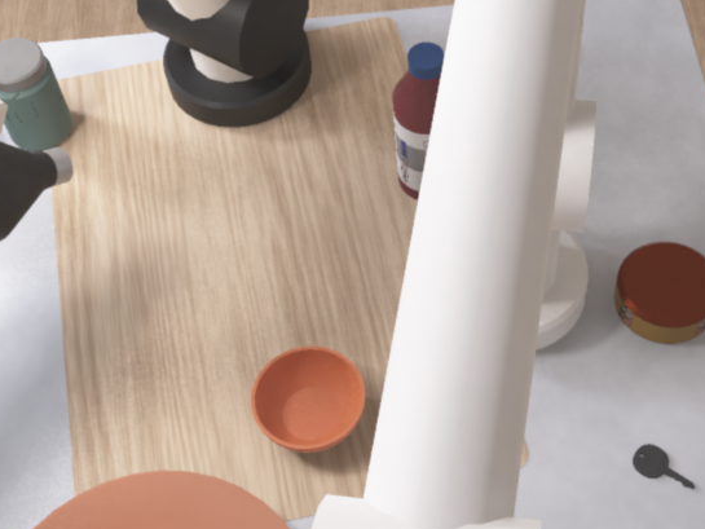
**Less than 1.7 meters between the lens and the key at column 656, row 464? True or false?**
True

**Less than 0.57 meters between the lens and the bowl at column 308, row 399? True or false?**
False

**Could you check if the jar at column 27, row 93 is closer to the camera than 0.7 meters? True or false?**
False

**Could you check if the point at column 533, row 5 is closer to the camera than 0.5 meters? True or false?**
False

